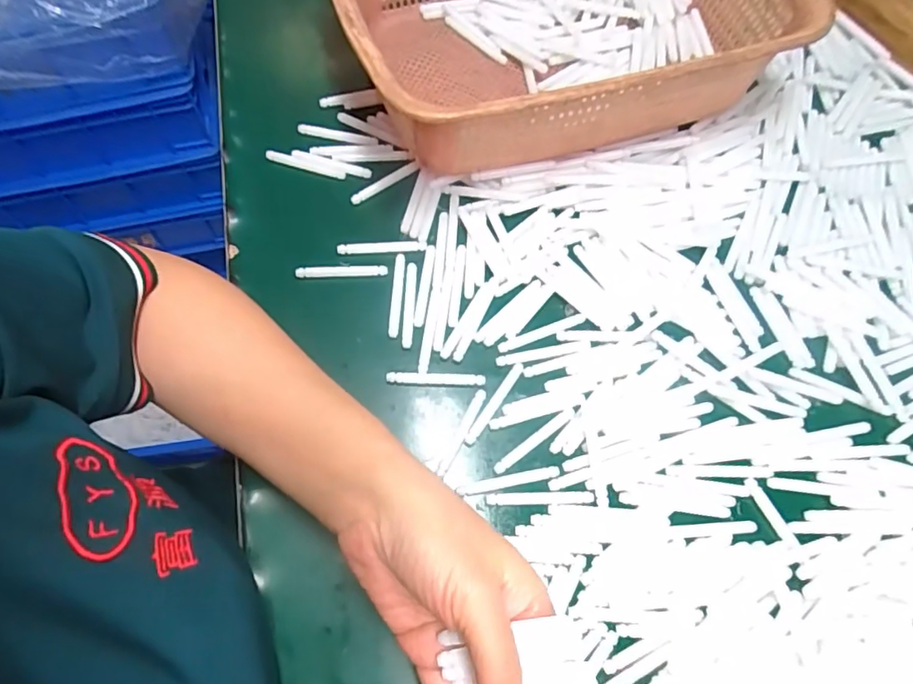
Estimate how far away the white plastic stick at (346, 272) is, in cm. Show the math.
Edges: (294, 273), (388, 270)
Real size ≈ 6.0 cm
Size in pixels = √((388 - 294)² + (273 - 270)²) = 94 px
Focal length ≈ 560 px
Depth = focal length × real size / size in pixels = 560 × 6.0 / 94 = 35.7 cm
